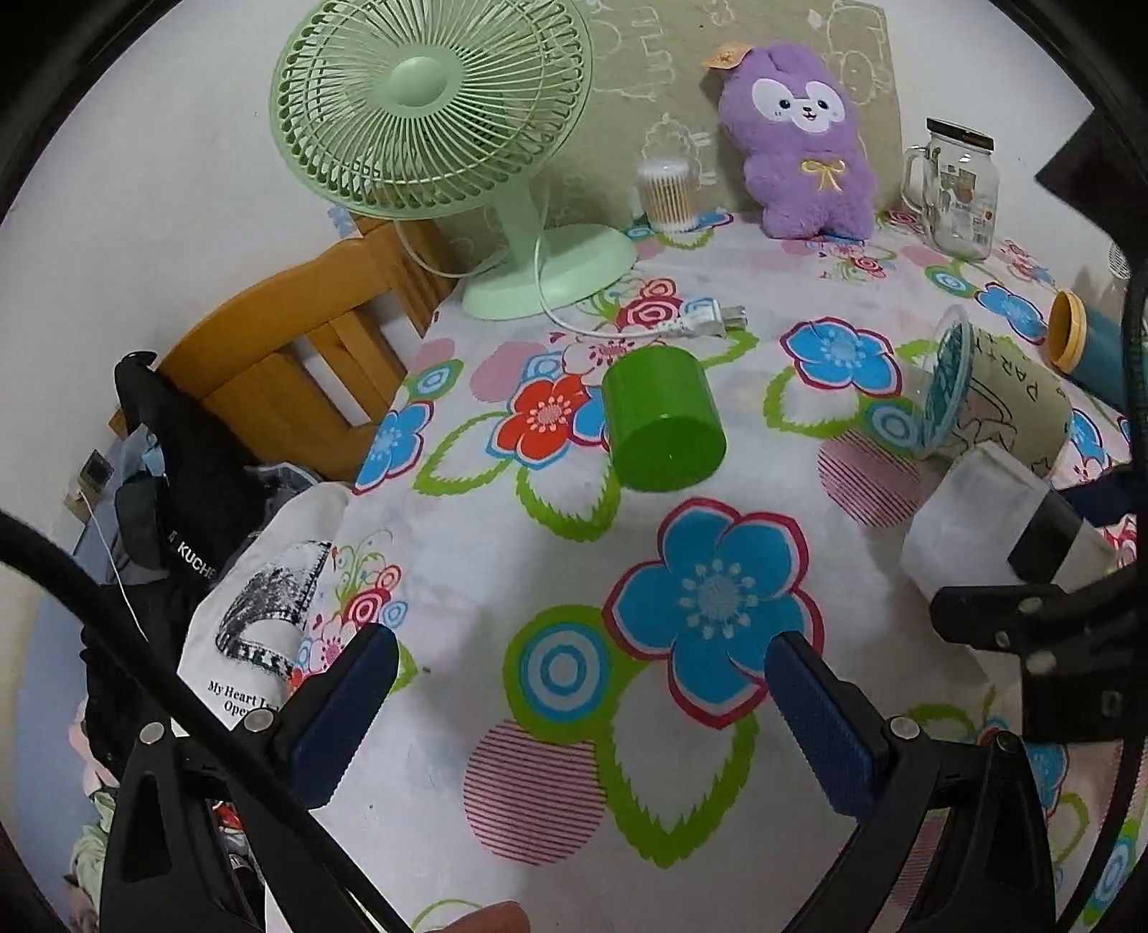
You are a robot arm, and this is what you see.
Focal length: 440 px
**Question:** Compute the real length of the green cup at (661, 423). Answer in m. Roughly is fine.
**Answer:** 0.07m

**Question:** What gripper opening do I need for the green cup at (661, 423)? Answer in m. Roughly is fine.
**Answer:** 0.05m

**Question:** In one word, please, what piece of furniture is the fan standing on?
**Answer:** Table

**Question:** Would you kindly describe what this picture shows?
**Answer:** A gripper is held over a table with a flowered cloth, on which there are a green cylinder, a pale green fan, a purple plush toy, a glass jar with a handle and a few other household items.

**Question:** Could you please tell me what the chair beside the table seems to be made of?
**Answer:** The chair seems to be made of wood.

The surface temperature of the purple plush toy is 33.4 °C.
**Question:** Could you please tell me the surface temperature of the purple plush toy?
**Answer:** 33.4 °C

